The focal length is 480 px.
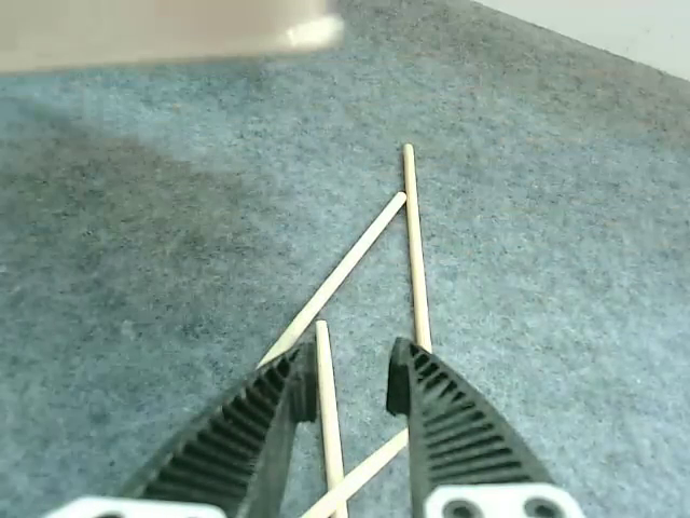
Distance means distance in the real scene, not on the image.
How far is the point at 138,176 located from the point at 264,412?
177mm

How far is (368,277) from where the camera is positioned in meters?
0.226

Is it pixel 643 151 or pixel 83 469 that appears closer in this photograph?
pixel 83 469

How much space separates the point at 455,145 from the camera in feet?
0.980

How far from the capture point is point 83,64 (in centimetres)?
27.6

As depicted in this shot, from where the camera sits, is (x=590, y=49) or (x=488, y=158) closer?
(x=488, y=158)

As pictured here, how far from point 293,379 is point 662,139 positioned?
0.352 m

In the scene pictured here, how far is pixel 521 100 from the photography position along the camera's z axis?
34.6cm

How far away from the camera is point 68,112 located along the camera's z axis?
25.1 centimetres

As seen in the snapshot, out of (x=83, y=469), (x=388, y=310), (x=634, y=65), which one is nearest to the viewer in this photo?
(x=83, y=469)

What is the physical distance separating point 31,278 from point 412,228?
16.6cm

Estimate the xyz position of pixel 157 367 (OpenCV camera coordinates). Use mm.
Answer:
(-75, 40, 182)

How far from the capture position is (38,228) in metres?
0.207

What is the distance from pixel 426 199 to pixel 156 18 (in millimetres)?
215

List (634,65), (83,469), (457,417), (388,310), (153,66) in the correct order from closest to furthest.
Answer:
(457,417)
(83,469)
(388,310)
(153,66)
(634,65)

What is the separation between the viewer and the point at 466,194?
0.273 m

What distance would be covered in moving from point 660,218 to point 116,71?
1.089 ft

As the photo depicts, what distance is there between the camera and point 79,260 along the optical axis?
0.202 meters

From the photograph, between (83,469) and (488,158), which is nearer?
(83,469)

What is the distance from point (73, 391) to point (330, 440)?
92 millimetres

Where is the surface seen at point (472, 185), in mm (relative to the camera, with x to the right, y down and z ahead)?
(65, -43, 280)

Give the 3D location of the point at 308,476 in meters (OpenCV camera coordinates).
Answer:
(-0.018, 0.076, 0.170)

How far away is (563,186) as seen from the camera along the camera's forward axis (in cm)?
29.7
